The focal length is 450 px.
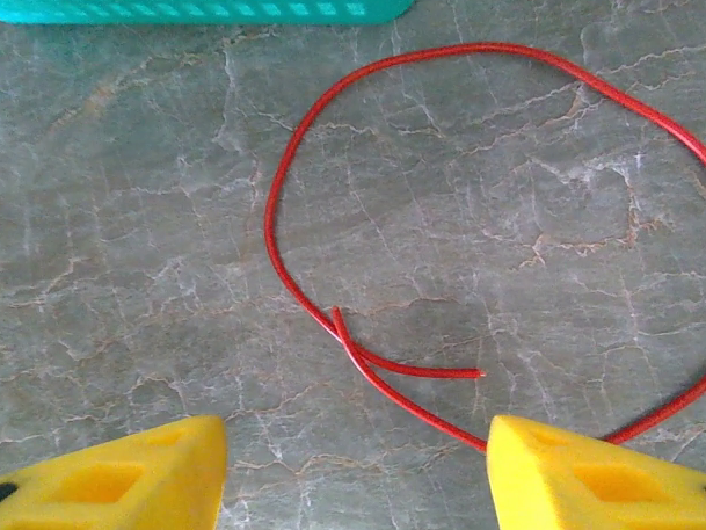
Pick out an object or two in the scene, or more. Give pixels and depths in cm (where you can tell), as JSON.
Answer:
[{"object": "red cable", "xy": [268, 229]}, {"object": "table", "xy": [154, 224], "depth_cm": 18.6}]

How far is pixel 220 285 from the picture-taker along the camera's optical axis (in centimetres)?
17.8

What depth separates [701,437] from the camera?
5.53 inches

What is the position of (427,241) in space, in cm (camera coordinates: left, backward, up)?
(-2.7, -16.4, 0.8)

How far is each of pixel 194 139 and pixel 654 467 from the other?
18.3 cm

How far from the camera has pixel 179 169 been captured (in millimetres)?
187

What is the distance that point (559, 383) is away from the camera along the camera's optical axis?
15.0cm

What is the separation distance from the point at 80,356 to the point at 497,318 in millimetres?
167

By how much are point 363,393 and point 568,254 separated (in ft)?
0.283

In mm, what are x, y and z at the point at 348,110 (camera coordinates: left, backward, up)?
(2, -175, 60)

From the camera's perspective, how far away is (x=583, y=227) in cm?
15.4

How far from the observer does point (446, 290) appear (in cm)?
16.1

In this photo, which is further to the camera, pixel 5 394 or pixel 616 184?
pixel 5 394

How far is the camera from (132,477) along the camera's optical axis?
70 mm

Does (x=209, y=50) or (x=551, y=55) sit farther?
(x=209, y=50)

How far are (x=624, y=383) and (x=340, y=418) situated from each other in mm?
96

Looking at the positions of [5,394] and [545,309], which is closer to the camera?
[545,309]

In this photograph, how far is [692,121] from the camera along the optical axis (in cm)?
15.1
